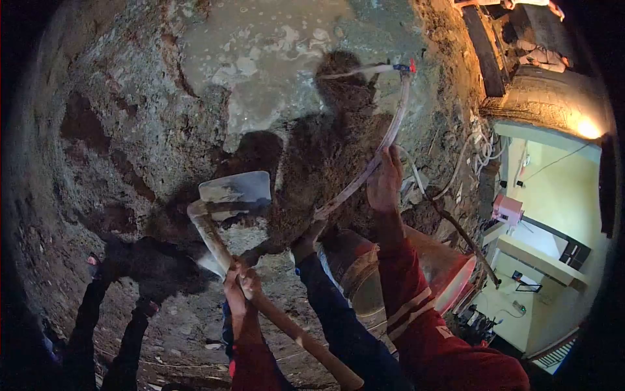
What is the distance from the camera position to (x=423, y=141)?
1099mm

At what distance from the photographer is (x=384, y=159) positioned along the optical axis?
39.9 centimetres

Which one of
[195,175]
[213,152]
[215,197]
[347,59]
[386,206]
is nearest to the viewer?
[386,206]

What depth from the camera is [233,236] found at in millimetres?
585

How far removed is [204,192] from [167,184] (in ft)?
0.803

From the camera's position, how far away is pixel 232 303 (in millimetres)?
346

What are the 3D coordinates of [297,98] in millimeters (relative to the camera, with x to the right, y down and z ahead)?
(-45, -373, 783)

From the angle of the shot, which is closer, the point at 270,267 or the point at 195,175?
the point at 195,175

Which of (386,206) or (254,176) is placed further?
(254,176)

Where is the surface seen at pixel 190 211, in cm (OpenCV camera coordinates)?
(-31.8, 6.4, 46.6)

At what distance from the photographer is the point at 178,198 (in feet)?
1.841

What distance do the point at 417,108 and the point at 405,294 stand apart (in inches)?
32.80

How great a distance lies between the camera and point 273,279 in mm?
939

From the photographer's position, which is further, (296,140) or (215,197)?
(296,140)

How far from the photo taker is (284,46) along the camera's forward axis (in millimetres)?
698

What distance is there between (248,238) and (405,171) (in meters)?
0.928

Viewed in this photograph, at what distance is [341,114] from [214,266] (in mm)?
731

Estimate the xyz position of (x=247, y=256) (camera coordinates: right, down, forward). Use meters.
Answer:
(-0.249, 0.284, 0.759)

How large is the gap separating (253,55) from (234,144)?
0.383 metres

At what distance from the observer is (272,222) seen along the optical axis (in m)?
0.670

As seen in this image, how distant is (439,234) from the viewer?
1478mm

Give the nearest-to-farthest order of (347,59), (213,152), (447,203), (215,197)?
(215,197) < (213,152) < (347,59) < (447,203)

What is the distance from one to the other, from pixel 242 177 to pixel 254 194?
7.8 centimetres
